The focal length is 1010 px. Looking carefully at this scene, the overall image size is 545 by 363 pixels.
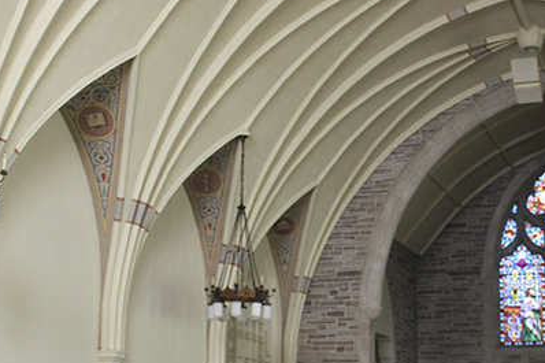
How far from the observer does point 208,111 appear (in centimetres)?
1349

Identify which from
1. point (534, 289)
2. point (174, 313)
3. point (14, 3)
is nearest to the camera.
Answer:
point (14, 3)

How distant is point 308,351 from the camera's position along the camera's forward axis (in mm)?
18041

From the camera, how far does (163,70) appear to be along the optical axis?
12.4 metres

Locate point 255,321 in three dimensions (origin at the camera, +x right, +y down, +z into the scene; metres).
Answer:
(-0.29, 2.36, 17.06)

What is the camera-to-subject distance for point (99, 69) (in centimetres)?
1125

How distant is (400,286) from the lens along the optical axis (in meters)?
22.0

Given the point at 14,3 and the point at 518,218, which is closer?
the point at 14,3

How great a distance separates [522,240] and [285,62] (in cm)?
1036

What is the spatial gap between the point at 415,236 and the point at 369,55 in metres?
7.34

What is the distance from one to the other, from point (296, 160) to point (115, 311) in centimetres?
475

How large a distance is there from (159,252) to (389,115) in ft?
17.6

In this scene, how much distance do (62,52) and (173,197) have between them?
4.54 m

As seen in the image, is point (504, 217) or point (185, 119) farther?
point (504, 217)

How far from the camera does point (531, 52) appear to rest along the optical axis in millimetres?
17171

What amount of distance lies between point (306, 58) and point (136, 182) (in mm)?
3422

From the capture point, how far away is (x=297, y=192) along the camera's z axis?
16812 mm

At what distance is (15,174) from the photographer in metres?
11.3

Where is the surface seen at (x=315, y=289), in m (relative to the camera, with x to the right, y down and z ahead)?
(0.78, 1.96, 18.23)

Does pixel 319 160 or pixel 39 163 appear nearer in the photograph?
pixel 39 163

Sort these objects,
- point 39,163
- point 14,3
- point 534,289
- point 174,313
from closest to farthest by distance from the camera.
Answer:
point 14,3
point 39,163
point 174,313
point 534,289

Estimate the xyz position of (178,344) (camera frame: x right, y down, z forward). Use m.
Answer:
(-1.35, 2.35, 14.61)

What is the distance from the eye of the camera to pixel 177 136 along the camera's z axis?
13.1m
